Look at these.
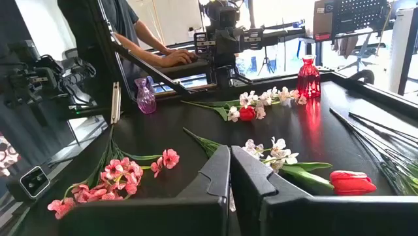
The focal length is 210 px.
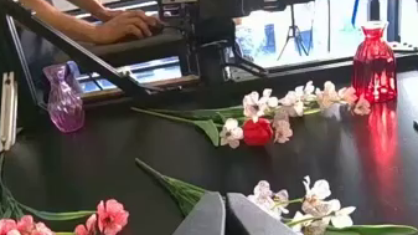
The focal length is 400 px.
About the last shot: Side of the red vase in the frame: right.
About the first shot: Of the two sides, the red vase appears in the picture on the right.
